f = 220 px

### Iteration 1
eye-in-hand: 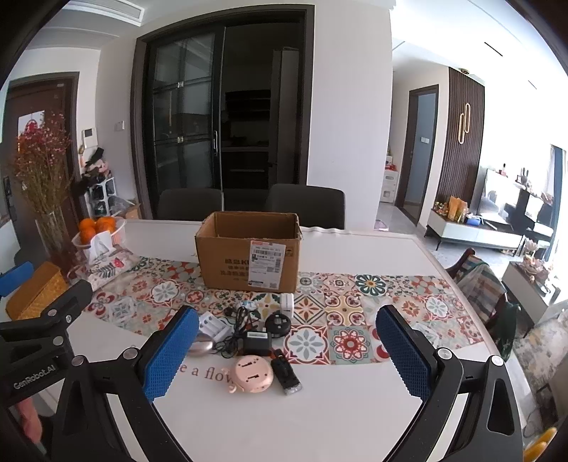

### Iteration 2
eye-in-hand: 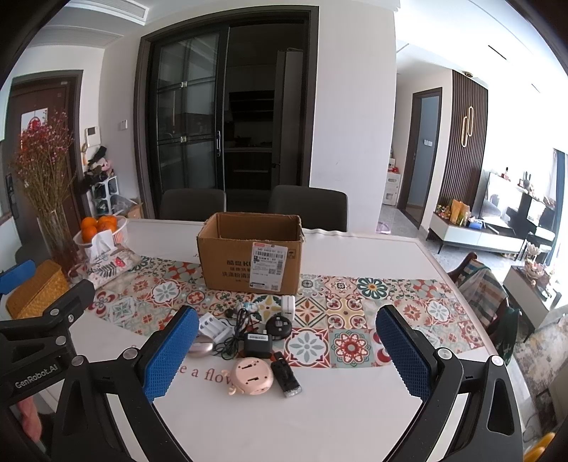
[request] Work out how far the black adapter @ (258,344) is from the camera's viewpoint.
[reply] around 37.1 cm
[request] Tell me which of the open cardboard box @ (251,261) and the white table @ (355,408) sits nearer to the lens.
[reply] the white table
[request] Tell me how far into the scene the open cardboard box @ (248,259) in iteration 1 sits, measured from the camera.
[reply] around 47.9 cm
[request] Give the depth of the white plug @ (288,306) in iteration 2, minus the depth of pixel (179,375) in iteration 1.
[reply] 12.5 cm
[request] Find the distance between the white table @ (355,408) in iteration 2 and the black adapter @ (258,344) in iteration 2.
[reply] around 21.5 cm
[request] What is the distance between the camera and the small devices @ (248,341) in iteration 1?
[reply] around 37.1 cm
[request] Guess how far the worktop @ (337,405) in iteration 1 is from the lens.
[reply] around 28.9 cm
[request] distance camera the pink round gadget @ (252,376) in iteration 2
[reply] around 30.8 cm
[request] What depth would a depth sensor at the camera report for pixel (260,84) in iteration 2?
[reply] around 282.0 cm
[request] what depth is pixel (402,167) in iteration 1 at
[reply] around 327.2 cm
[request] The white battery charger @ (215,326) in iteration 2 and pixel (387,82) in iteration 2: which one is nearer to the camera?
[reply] the white battery charger @ (215,326) in iteration 2
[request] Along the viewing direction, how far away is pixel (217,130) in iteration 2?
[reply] around 153.1 cm
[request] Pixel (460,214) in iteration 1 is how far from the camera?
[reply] around 200.0 cm
